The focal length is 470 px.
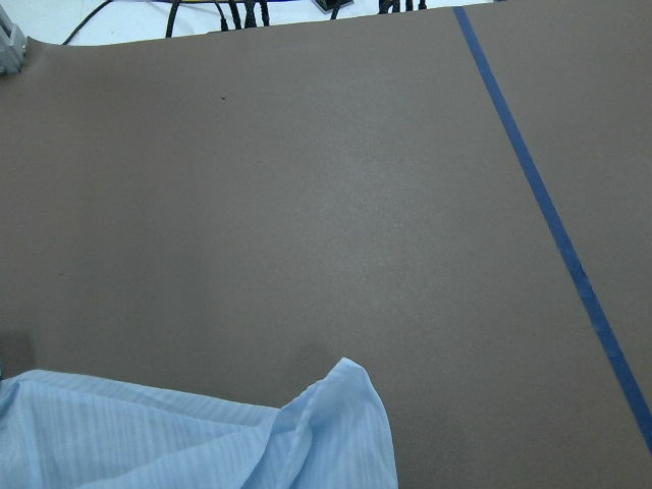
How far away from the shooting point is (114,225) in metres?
0.316

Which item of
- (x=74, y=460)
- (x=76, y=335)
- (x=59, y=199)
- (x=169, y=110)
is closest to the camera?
(x=74, y=460)

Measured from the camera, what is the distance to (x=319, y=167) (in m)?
0.341

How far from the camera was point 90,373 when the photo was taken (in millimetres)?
270

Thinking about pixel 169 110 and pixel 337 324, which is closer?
pixel 337 324

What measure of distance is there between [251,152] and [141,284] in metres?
0.123

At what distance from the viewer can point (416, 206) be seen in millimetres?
326

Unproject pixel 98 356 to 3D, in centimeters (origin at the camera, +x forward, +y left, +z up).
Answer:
(27.5, 13.4, -6.6)

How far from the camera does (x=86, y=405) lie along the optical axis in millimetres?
260

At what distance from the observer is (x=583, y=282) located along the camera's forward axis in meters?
0.299

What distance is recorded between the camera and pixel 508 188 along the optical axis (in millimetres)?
333

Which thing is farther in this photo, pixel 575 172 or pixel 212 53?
pixel 212 53

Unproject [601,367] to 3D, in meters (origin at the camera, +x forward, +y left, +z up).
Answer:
(0.273, -0.159, -0.072)

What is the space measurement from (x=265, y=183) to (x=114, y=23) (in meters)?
0.392

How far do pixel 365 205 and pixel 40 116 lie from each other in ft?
0.854

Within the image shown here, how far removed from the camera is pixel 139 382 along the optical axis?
26.8 cm

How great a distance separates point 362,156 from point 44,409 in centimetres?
25.5

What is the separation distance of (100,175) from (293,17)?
1.158ft

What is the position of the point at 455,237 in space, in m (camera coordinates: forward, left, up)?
(0.314, -0.086, 0.003)

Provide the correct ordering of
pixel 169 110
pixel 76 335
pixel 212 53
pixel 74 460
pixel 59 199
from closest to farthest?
pixel 74 460 → pixel 76 335 → pixel 59 199 → pixel 169 110 → pixel 212 53

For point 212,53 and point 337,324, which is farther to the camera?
point 212,53

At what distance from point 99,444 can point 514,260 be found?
0.877ft

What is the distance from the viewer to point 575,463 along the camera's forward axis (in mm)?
248
